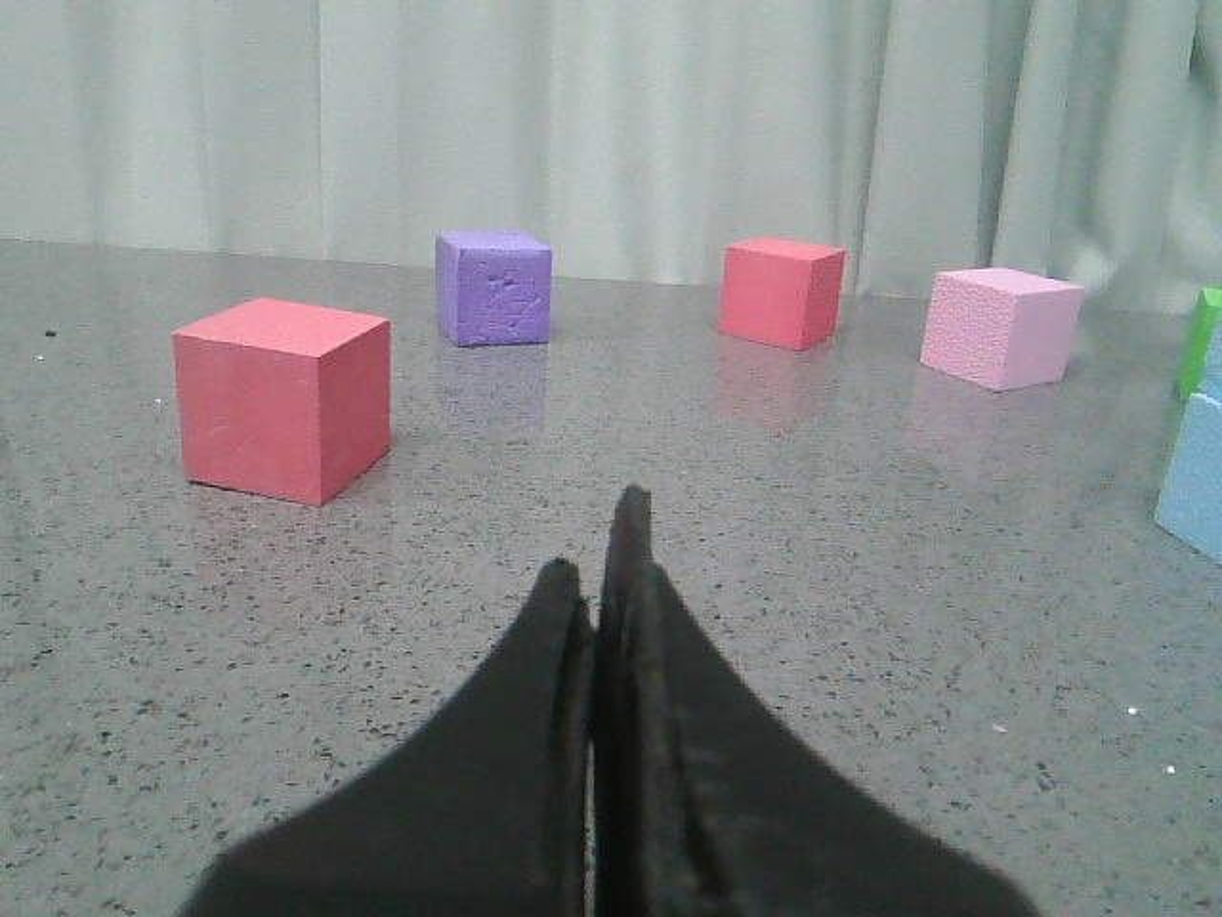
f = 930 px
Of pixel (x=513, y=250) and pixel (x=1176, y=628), pixel (x=1176, y=628) is lower.
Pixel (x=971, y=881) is 12 cm above the table.
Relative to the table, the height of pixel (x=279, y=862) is 12 cm.
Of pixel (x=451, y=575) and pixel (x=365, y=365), pixel (x=365, y=365) is higher.
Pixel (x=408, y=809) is 12 cm above the table.
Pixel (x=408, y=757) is 12 cm above the table.
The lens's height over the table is 17 cm.
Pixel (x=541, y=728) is 12 cm above the table.
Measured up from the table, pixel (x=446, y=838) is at 12 cm.
